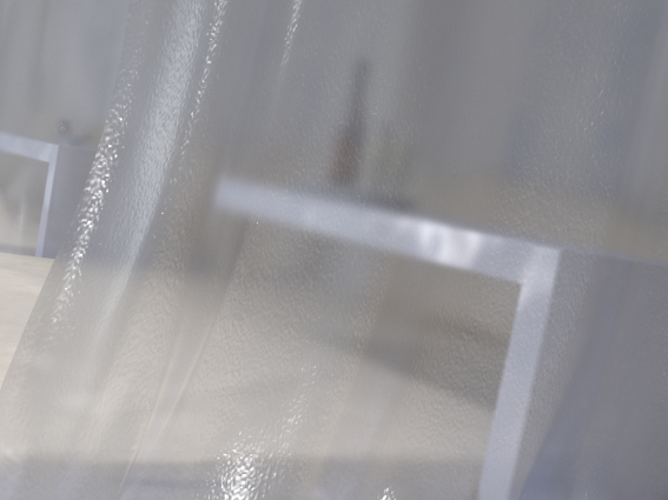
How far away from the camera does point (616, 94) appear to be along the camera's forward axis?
57.2 inches

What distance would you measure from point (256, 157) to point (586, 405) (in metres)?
0.70

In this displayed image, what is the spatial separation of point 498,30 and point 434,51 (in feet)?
0.41

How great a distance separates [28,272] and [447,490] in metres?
1.66

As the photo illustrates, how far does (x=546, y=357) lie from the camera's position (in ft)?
4.80

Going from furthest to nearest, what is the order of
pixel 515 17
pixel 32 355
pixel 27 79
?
pixel 27 79
pixel 515 17
pixel 32 355

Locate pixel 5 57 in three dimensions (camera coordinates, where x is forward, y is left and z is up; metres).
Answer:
(3.18, 1.02, 0.60)

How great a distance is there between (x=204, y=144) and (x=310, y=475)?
0.43 meters

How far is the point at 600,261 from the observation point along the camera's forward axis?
1466 millimetres

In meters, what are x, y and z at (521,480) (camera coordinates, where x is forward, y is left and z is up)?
(1.47, -0.26, -0.32)

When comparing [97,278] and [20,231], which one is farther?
[20,231]

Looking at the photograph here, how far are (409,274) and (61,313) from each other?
1.45 feet

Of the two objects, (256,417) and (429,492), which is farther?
(429,492)

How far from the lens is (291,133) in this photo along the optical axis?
1233 mm

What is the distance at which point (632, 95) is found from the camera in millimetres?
1455

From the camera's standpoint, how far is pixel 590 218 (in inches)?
57.4

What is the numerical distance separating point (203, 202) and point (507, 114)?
1.60 feet

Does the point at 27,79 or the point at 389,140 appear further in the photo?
the point at 27,79

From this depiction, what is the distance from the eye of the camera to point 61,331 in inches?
44.7

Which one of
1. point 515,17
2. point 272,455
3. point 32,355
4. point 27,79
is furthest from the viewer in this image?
point 27,79

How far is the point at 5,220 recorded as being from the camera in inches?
128

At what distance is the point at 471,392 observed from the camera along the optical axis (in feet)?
4.78

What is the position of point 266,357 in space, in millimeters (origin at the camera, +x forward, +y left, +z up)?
(1252, 81, -129)
